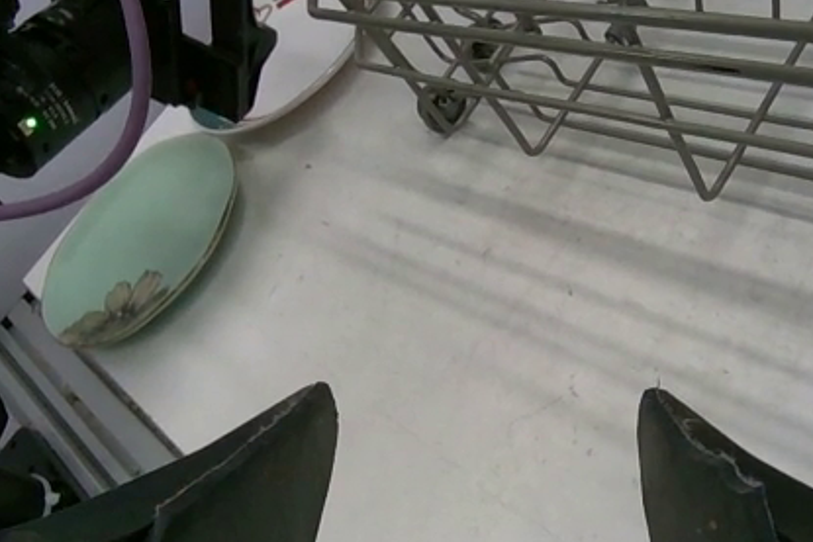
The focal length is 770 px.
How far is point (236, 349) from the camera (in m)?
0.51
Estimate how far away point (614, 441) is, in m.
0.36
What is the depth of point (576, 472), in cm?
35.8
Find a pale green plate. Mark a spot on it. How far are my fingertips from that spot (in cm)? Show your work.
Where the fingertips would meet: pixel (485, 406), depth ≈ 14.9 cm
Pale green plate: pixel (149, 229), depth ≈ 61.5 cm
Forward = object depth - fingertip depth = 61.5 - 14.9 = 46.6 cm
Right of the fingertips ≈ -29.0 cm
Down from the fingertips ≈ -9.0 cm
Straight-line distance = √(forward² + right² + down²) = √(46.6² + (-29.0)² + (-9.0)²) = 55.6 cm
